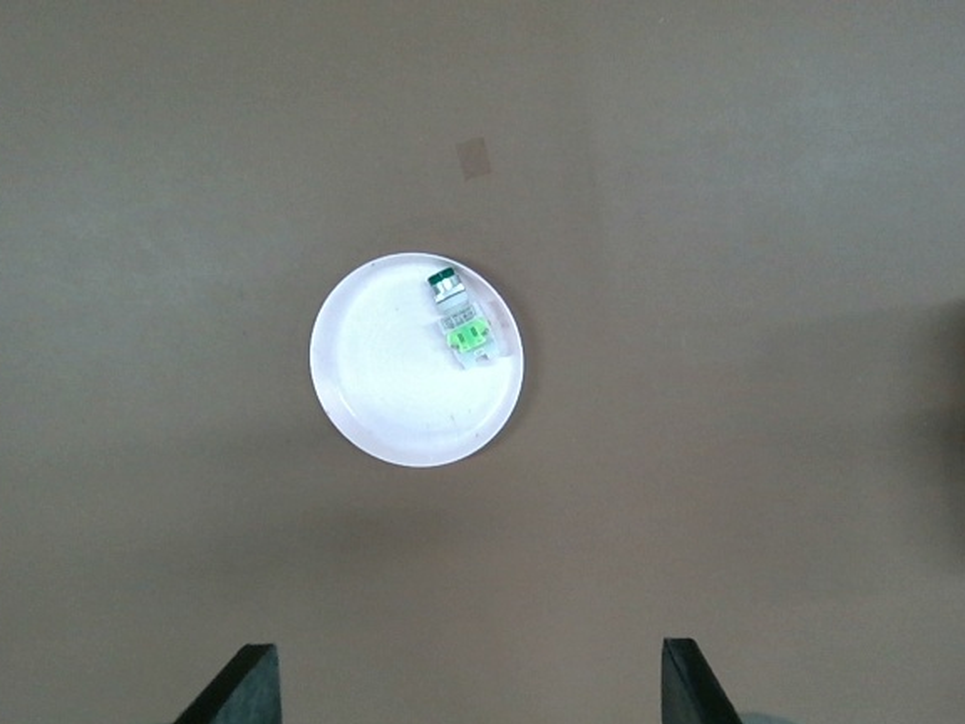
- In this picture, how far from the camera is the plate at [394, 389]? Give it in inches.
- 22.7 inches.
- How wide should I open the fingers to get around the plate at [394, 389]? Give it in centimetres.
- 18.6 centimetres.
